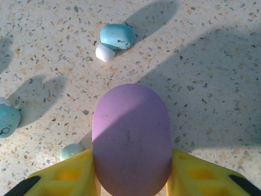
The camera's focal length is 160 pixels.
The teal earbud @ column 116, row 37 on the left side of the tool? Yes.
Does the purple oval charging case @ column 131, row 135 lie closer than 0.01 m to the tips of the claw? No.
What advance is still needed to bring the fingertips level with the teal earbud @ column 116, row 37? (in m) 0.035 m.
